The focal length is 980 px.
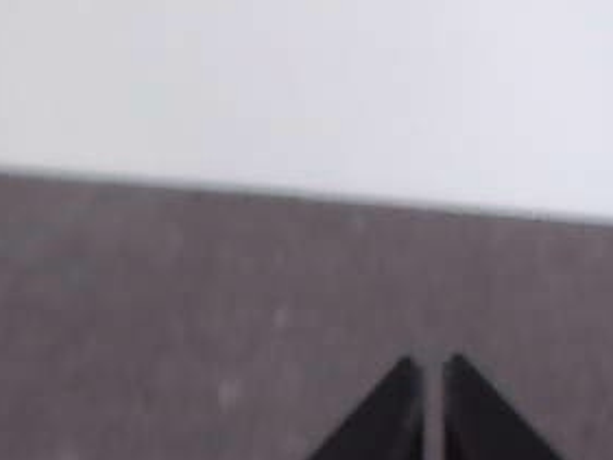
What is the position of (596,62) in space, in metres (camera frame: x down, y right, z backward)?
(-0.122, 0.211, -0.696)

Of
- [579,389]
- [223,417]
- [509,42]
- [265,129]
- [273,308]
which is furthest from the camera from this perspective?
[265,129]

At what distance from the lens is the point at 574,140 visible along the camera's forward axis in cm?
72.4

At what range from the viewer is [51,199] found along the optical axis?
2.424 feet

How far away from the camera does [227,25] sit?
2.343 ft

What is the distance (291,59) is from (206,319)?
8.62 inches

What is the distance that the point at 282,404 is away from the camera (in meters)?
0.527

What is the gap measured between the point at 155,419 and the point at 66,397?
0.161ft

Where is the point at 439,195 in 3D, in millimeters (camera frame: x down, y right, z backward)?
(-26, 102, -755)

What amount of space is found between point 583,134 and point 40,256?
0.390m

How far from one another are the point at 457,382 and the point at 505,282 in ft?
1.824

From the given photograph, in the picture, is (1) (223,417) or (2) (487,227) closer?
(1) (223,417)

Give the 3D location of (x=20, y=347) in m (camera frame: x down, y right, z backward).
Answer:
(0.062, -0.152, -0.564)

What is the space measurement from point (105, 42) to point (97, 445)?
0.339 m

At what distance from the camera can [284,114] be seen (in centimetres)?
73.9

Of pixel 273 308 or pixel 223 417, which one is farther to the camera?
pixel 273 308

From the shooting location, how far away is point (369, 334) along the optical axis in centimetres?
59.2

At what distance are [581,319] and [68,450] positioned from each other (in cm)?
31.6

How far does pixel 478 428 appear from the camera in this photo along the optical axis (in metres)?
0.102

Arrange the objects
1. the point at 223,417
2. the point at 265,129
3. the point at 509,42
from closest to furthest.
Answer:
the point at 223,417 < the point at 509,42 < the point at 265,129

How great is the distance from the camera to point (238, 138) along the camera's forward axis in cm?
75.2

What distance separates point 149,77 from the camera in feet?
2.422
